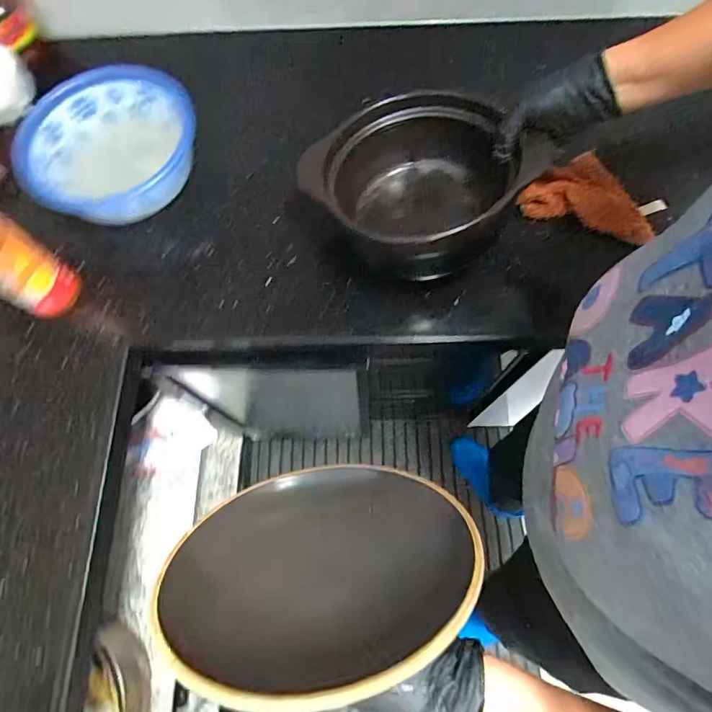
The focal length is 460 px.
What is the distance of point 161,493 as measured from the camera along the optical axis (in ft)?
3.074

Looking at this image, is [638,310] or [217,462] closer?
[638,310]

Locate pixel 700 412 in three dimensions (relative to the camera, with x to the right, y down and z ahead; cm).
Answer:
(16.8, 2.8, 22.2)

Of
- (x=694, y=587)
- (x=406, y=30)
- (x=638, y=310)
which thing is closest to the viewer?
(x=694, y=587)

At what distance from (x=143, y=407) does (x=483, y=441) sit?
0.860 metres

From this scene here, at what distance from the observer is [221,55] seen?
2.645 feet

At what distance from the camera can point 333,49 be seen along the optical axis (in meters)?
0.800

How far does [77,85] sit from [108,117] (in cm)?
5.1

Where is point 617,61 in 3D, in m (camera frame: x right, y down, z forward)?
(0.251, -0.283, 0.437)

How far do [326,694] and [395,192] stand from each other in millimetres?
591

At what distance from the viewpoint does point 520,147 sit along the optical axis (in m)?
0.515

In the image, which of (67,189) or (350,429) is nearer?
(67,189)

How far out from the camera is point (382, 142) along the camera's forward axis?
611 mm

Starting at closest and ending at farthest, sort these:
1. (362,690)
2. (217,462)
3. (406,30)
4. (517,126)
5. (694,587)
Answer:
1. (694,587)
2. (362,690)
3. (517,126)
4. (406,30)
5. (217,462)

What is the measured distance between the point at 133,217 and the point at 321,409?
27.61 inches

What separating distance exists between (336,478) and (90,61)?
2.793 feet

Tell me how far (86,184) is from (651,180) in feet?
2.750

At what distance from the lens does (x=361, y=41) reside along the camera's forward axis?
2.567ft

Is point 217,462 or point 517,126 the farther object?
point 217,462

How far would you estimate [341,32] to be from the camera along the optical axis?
2.517 feet

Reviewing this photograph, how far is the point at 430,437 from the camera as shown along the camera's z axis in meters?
1.257

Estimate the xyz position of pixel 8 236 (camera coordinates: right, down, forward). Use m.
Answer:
(-0.405, -0.139, 0.530)

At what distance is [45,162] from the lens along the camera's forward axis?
0.662 meters
